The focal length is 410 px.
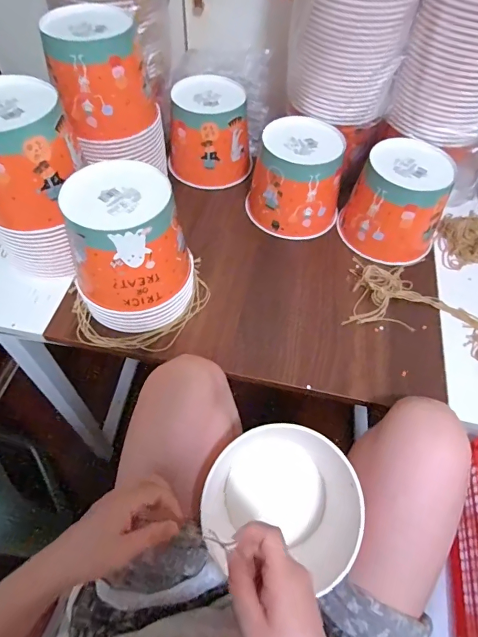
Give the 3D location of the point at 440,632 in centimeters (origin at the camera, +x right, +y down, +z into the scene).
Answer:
(37.2, 58.1, 75.3)

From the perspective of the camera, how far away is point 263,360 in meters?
0.576

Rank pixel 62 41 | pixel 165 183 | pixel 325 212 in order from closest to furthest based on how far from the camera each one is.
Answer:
pixel 165 183 < pixel 62 41 < pixel 325 212

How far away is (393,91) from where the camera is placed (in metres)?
0.633

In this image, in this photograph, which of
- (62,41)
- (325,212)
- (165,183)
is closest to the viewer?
(165,183)

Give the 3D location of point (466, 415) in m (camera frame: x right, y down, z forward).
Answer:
(0.300, 0.128, 0.535)

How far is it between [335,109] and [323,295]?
0.306m

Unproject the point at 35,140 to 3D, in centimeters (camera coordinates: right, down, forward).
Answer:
(-24.2, -21.3, 48.5)

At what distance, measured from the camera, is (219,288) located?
0.637m

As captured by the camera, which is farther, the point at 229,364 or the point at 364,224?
the point at 364,224

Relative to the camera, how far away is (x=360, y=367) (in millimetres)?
565

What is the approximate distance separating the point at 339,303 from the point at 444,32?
0.397 metres

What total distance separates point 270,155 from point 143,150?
21.8 centimetres

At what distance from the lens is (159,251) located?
1.642 ft

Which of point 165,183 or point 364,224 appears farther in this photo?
point 364,224

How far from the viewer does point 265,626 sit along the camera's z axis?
0.981 feet

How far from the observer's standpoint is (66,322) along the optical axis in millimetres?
594

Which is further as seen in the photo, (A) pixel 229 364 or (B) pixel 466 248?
(B) pixel 466 248

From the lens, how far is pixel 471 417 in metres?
0.537

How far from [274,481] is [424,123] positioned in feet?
1.881

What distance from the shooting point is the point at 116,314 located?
1.908 ft

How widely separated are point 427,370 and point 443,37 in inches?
18.25

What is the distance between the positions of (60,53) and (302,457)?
64.8cm
